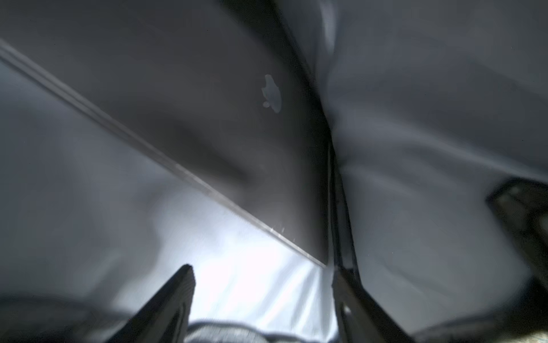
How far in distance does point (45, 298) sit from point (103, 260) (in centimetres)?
2.1

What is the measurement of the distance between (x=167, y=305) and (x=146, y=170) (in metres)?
0.072

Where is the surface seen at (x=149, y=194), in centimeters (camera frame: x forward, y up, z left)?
(11.6, -1.6, 7.1)

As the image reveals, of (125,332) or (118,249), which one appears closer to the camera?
(125,332)

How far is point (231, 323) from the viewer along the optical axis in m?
0.154

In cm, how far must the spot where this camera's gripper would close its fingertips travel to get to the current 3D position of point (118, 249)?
8.0

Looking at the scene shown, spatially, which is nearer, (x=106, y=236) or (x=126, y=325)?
(x=126, y=325)

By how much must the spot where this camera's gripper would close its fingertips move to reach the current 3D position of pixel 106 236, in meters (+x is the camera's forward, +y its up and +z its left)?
(0.003, 0.017, 0.082)

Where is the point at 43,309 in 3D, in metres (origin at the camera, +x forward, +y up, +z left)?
(0.080, -0.056, 0.094)

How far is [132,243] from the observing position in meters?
0.107

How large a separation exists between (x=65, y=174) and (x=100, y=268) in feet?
0.150

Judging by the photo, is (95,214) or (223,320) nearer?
(95,214)

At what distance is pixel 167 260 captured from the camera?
0.393ft

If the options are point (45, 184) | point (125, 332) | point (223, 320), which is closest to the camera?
point (125, 332)

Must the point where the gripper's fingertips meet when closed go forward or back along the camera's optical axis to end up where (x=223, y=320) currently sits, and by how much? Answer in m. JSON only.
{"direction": "forward", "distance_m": 0.053}

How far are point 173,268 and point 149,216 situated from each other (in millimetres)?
35

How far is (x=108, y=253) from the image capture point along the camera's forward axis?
0.322ft

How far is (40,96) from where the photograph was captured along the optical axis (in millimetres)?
85

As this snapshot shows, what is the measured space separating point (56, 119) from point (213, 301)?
13.9 centimetres

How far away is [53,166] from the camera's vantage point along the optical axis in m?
0.086

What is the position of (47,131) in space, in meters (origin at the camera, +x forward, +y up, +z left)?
(0.085, 0.015, 0.098)

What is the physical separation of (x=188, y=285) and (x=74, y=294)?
0.051m

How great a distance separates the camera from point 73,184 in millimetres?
91

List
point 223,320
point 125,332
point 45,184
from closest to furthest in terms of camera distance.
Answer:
point 125,332 < point 45,184 < point 223,320

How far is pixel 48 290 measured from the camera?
3.22 inches

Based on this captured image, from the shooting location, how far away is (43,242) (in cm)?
8.2
